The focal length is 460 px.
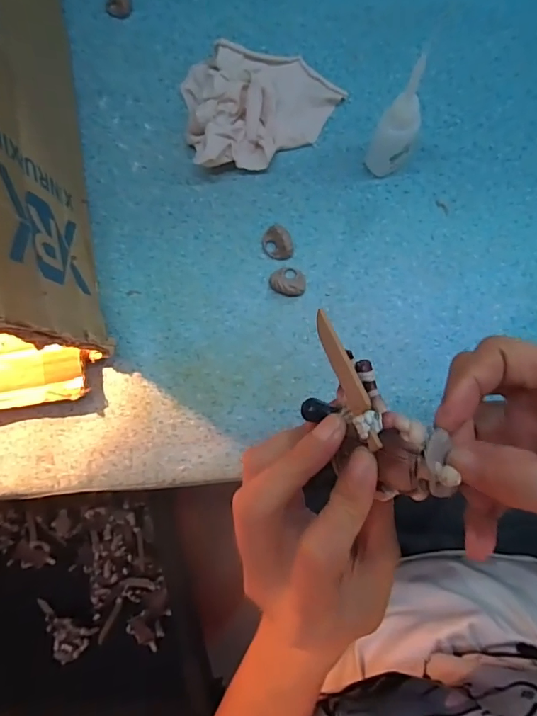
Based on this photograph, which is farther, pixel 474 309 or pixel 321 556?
pixel 474 309

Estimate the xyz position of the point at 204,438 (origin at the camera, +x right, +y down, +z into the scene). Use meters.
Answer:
(-0.042, 0.051, 0.307)

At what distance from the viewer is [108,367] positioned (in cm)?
31.4

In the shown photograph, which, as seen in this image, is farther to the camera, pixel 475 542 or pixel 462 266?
pixel 462 266

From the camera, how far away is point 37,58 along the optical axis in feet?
0.893

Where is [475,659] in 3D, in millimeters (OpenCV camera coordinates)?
(141, 202, 327)

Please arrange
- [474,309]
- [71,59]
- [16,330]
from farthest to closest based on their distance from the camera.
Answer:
[71,59]
[474,309]
[16,330]

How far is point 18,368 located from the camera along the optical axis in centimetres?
31.0

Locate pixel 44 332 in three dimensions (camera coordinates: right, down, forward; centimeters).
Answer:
(-10.1, -1.3, 20.9)

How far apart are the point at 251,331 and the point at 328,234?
8.5cm

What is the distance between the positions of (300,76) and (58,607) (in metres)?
0.657

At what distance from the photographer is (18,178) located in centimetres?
22.7

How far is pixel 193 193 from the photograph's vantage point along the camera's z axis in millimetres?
316

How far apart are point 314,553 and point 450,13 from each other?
1.195ft

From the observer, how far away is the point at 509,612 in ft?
1.265

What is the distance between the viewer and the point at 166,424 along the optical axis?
1.011ft

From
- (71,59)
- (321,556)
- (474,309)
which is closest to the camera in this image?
(321,556)

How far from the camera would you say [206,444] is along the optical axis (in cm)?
30.6

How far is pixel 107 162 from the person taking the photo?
0.322 m

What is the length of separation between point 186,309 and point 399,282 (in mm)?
145

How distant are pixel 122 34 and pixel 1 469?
32.4cm

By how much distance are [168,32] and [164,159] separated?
0.329 ft
